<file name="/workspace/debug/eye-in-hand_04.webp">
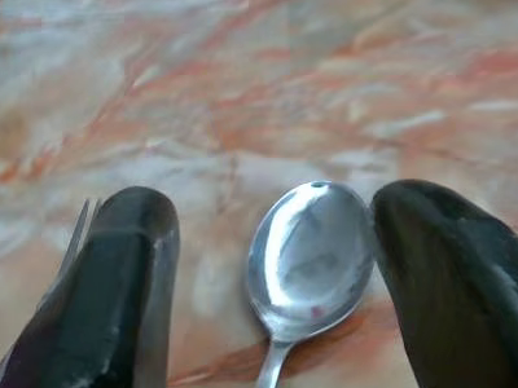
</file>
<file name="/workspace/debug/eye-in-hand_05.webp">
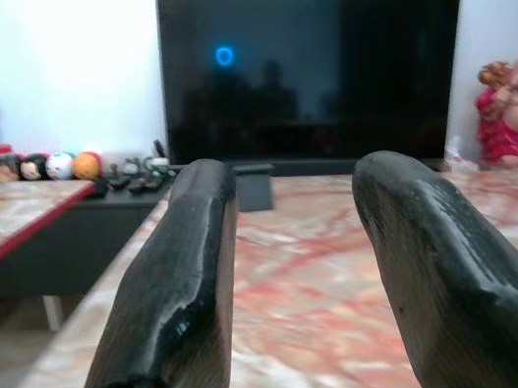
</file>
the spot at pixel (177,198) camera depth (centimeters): 7.6
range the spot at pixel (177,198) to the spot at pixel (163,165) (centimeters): 154.3
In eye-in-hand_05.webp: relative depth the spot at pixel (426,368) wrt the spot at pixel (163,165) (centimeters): -149.9
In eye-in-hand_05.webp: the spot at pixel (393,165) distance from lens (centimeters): 8.4
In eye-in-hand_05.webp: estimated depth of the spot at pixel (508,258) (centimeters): 6.1
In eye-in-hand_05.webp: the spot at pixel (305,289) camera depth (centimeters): 43.4
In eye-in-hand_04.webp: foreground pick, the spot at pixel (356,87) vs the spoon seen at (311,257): spoon seen at (311,257)
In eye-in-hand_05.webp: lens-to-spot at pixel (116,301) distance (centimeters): 6.4
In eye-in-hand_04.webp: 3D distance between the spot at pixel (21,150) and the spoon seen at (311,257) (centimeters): 19.4
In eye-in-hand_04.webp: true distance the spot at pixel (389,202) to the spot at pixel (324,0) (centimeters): 34.0
